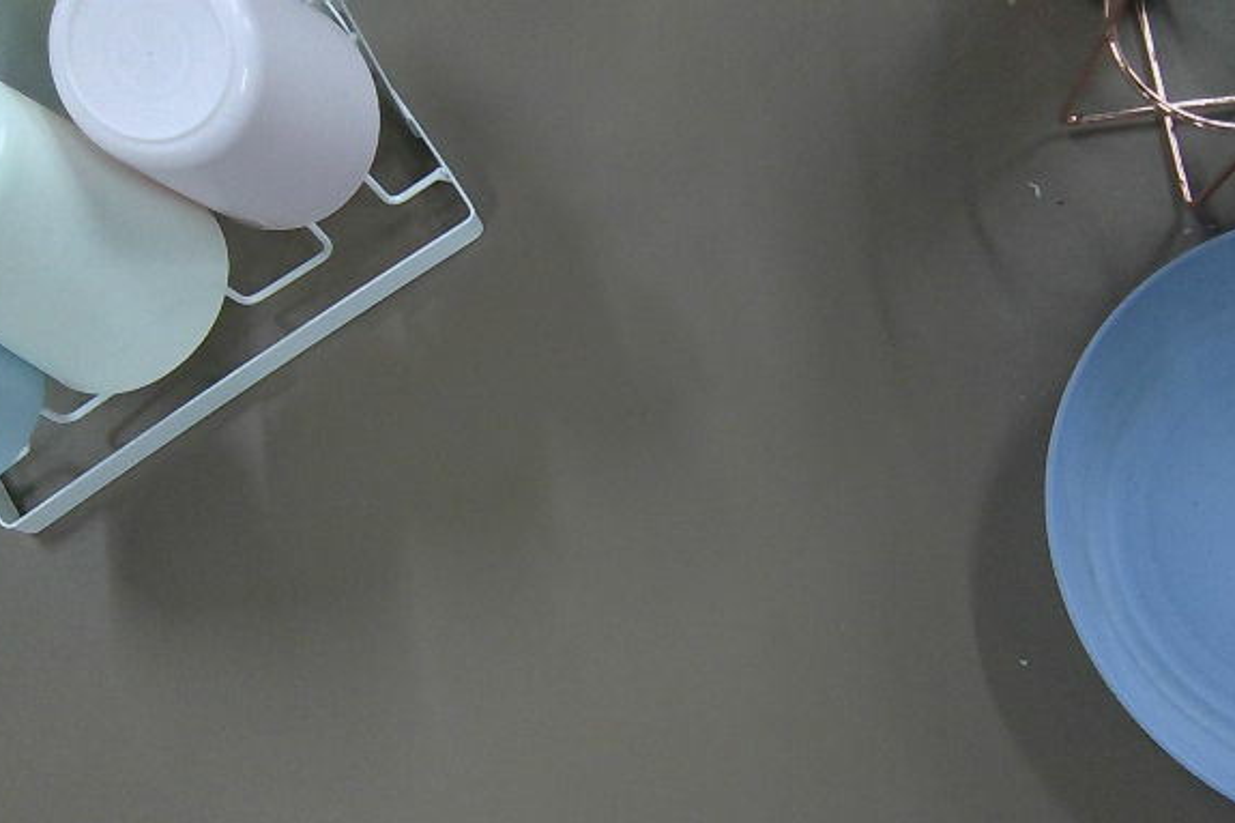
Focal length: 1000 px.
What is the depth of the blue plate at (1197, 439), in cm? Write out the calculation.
Actual size ~ 18.6 cm
Opposite edges: (1194, 252), (1194, 770)
Size in the image = 770 - 252 = 518 px
Depth = focal length * actual size / size in the image = 1000 * 18.6 / 518 = 35.9 cm
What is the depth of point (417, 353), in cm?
41.1
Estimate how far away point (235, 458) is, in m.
0.409
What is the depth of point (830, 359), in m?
0.396
